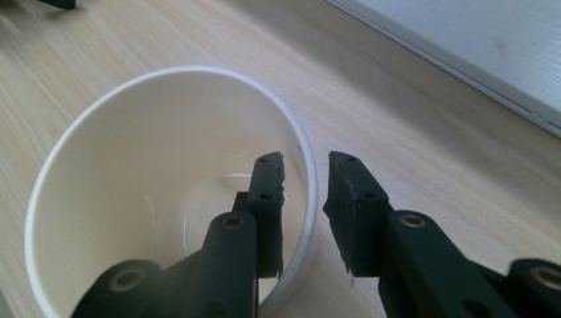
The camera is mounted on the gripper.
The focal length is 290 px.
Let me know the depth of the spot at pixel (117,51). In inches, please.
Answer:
8.8 inches
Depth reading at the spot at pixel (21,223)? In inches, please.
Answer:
7.0 inches
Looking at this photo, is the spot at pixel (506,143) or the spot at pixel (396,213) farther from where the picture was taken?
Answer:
the spot at pixel (506,143)
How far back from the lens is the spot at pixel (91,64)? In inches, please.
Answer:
8.8 inches
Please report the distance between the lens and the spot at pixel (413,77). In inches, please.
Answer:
7.4 inches
